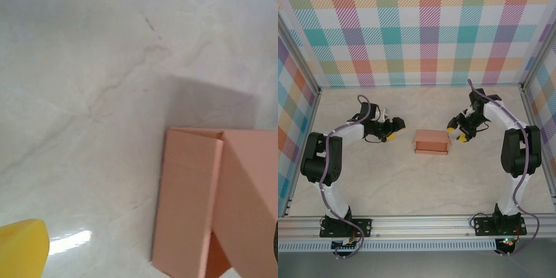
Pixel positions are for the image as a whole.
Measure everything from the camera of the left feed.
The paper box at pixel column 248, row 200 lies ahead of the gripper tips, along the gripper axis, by 2.1in.
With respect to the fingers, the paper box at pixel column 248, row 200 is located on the right.
